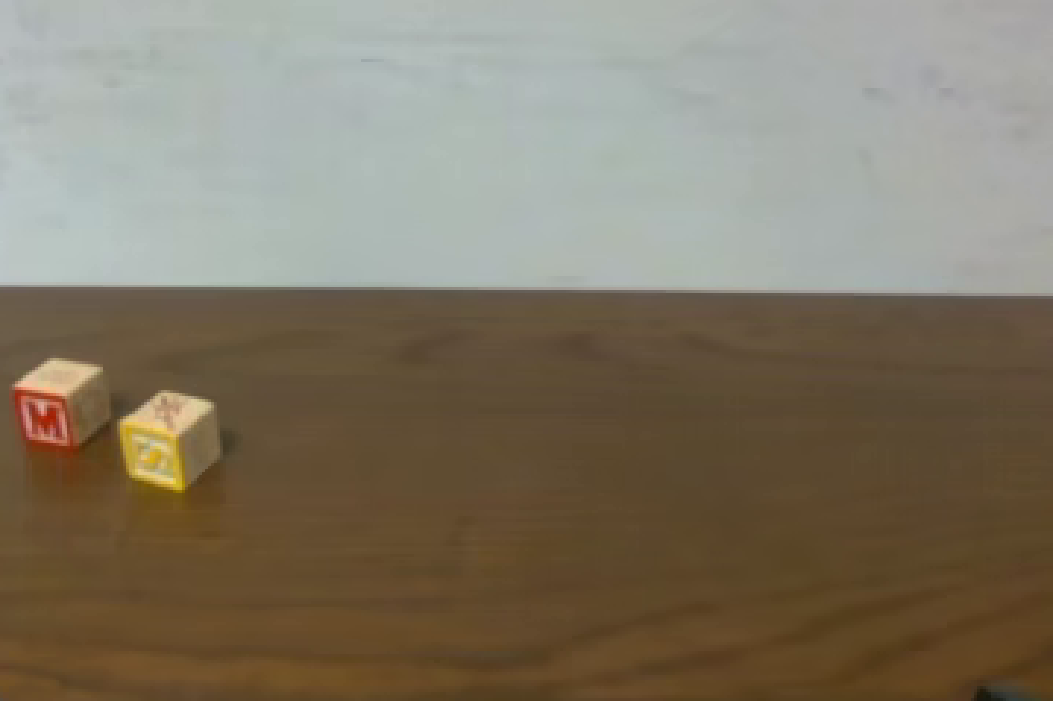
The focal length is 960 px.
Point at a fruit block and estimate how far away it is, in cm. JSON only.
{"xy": [63, 400], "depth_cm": 42.4}
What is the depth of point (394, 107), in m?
0.551
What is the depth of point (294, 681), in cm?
32.3
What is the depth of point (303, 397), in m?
0.488
